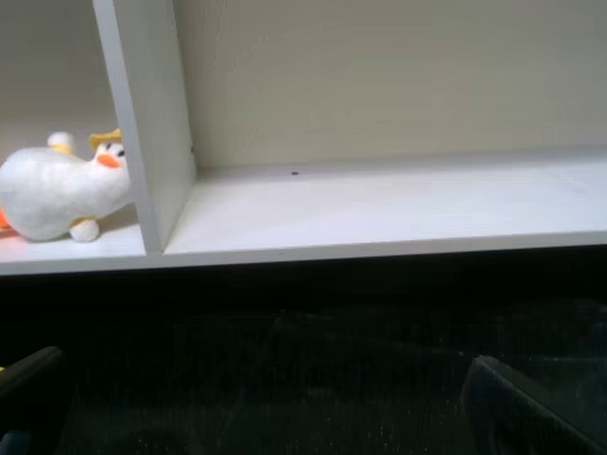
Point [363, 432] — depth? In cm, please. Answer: 27.3 cm
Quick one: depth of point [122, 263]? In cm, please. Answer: 30.9 cm
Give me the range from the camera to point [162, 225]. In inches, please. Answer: 12.4 in
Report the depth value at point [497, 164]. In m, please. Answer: 0.465 m
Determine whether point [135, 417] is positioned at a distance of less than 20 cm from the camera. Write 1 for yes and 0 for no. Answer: 0
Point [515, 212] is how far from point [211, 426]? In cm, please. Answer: 29.4 cm
